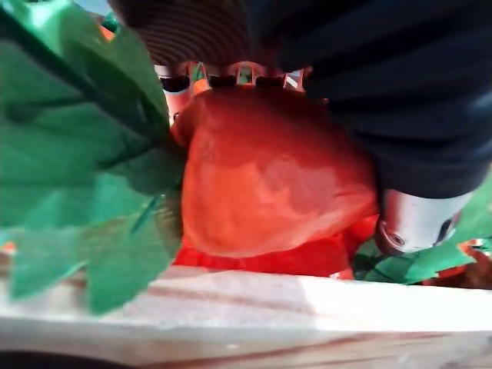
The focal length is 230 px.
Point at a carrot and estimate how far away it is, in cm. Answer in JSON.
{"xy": [269, 184], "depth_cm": 7.6}
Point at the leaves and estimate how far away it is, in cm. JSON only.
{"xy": [69, 146], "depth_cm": 4.9}
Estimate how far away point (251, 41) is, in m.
0.06
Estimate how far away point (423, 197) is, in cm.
6.5
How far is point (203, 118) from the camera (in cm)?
7.8
